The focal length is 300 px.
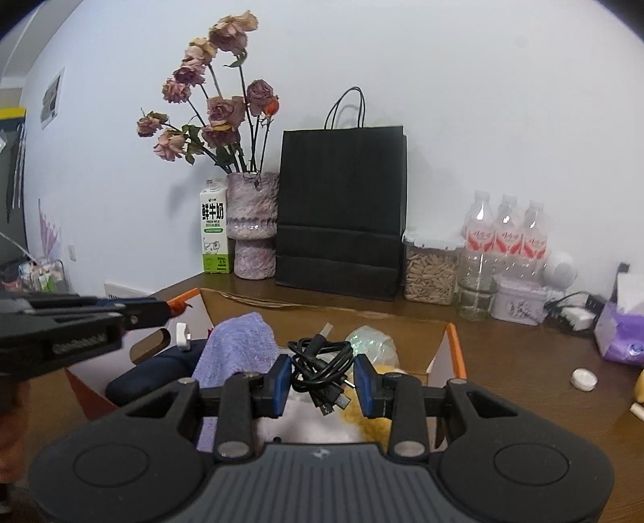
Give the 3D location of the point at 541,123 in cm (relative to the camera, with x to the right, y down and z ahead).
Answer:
(45.9, -35.1, 42.6)

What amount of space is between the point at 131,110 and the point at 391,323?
3.737ft

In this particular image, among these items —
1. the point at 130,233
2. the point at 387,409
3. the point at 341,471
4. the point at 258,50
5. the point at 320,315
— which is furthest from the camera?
the point at 130,233

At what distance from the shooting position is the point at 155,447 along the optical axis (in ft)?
0.166

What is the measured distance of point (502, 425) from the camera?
58 millimetres

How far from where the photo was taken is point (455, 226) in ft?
1.882

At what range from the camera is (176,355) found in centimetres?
26.6

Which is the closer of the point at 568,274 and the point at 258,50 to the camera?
the point at 568,274

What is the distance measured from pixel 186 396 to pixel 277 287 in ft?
1.787

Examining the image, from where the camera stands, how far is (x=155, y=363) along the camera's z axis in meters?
0.252

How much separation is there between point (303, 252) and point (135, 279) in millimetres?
807

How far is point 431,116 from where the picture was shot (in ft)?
1.691

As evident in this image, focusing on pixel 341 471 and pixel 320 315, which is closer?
pixel 341 471

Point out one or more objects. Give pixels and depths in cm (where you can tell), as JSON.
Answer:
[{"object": "black bag", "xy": [341, 209], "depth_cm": 54.2}, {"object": "open cardboard box", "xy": [453, 354], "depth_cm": 24.3}, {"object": "tangled black cable", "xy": [319, 368]}, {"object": "purple cloth", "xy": [242, 346], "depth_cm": 20.7}, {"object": "milk carton", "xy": [214, 233], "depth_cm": 67.4}, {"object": "bench", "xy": [523, 362], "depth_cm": 33.4}]

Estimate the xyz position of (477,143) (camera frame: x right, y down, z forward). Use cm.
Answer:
(31.7, -30.1, 50.0)

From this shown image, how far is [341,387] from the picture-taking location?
0.459ft

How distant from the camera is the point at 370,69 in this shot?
52.1 cm

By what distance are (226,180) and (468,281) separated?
53.7 centimetres
